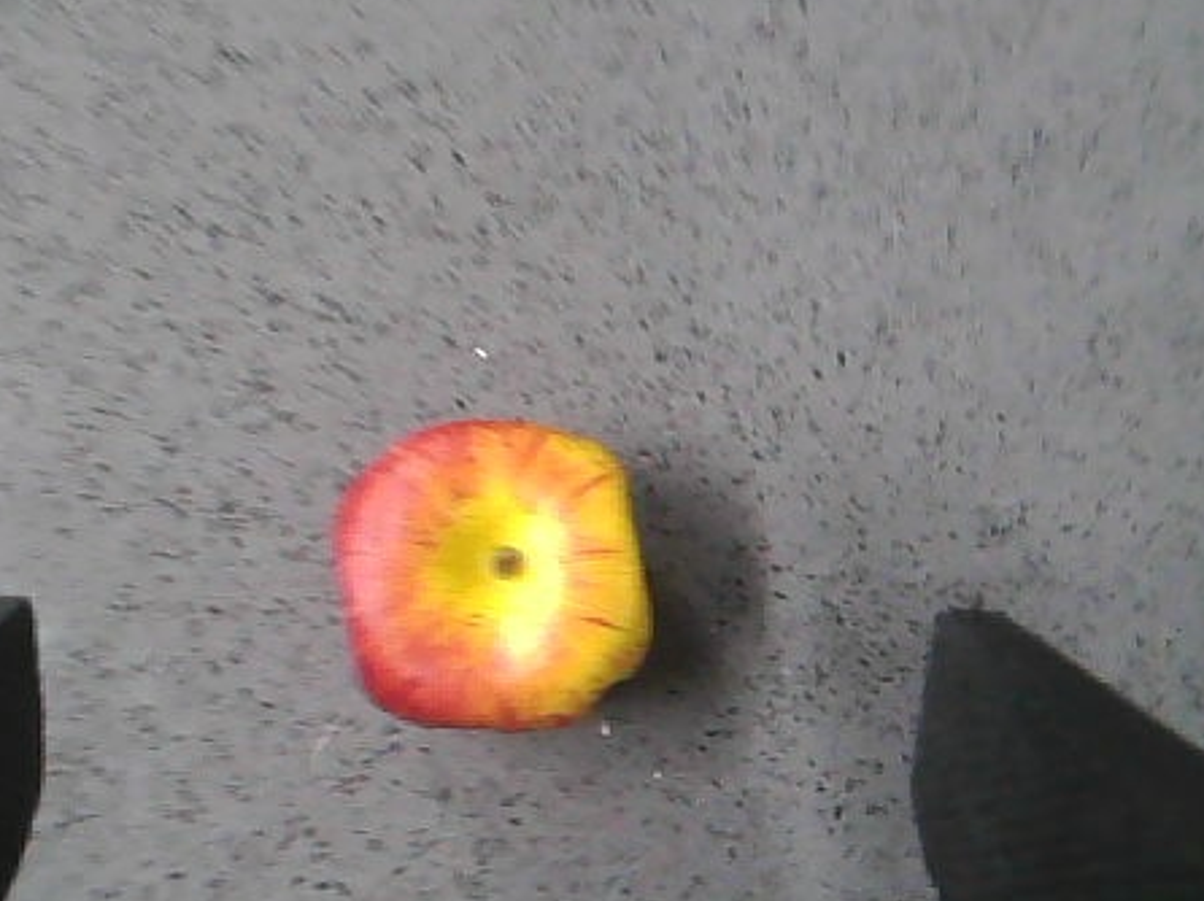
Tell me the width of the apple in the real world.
5.6 centimetres
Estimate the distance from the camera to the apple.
25.2 centimetres
